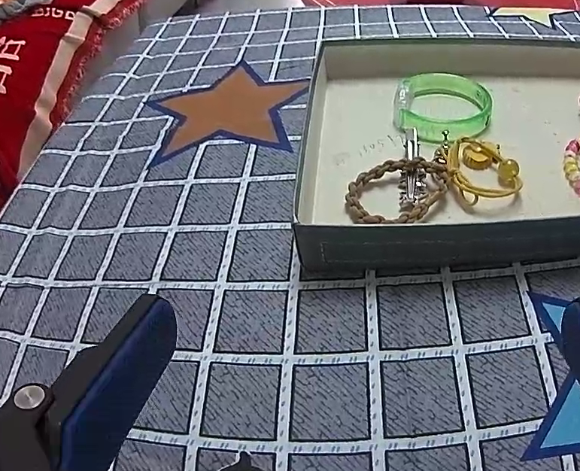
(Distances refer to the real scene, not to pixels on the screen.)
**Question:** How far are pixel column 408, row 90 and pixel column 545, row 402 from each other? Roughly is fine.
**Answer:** around 0.24 m

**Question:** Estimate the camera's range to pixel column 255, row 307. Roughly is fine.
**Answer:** around 0.23 m

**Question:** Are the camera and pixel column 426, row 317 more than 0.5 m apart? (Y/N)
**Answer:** N

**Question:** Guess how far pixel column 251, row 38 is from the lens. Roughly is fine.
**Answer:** around 0.46 m

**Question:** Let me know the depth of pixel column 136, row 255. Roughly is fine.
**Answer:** around 0.27 m

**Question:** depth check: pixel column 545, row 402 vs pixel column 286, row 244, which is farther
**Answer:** pixel column 286, row 244

